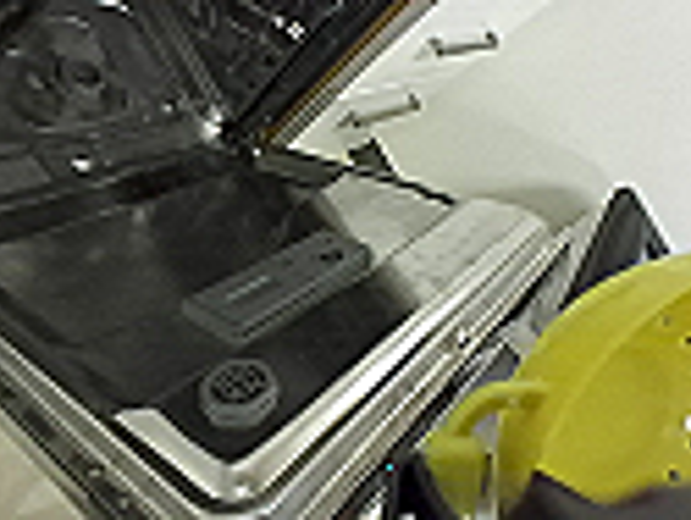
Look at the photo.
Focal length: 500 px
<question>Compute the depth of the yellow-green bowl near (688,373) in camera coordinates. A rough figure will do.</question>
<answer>I'd say 6 inches.</answer>
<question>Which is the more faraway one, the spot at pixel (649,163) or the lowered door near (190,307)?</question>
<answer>The spot at pixel (649,163) sits farther back.</answer>
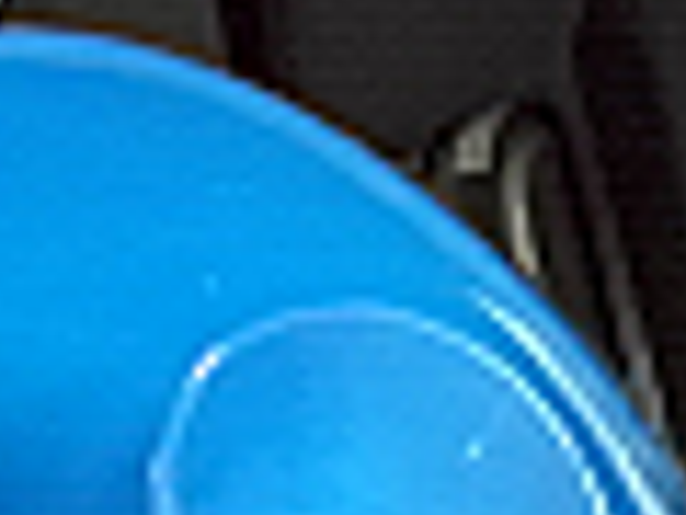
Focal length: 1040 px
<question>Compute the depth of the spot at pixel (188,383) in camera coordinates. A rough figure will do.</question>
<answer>I'd say 8 inches.</answer>
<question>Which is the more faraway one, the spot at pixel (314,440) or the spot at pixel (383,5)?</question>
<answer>The spot at pixel (383,5) sits farther back.</answer>
